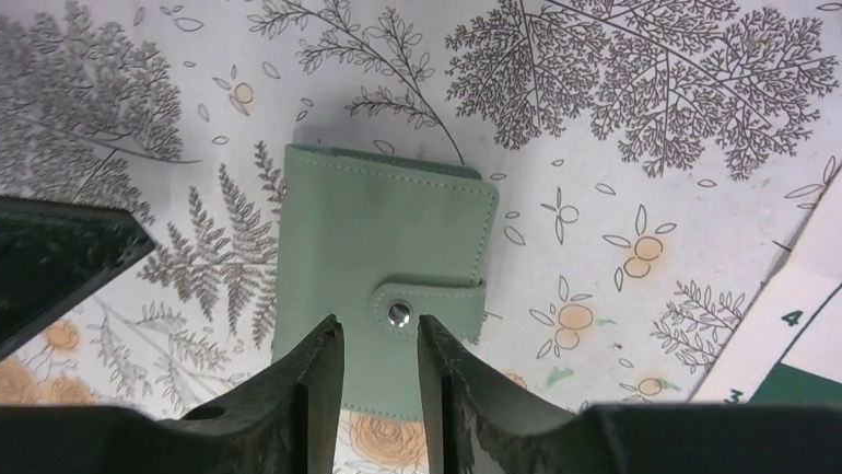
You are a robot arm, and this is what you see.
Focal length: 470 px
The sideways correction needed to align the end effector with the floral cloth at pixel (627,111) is 8.3cm right.
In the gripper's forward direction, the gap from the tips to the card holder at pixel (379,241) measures 3.7cm.
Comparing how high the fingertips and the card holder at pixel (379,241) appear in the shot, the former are lower.
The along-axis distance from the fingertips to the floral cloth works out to 6.1cm.
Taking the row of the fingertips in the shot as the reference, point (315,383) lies below it.
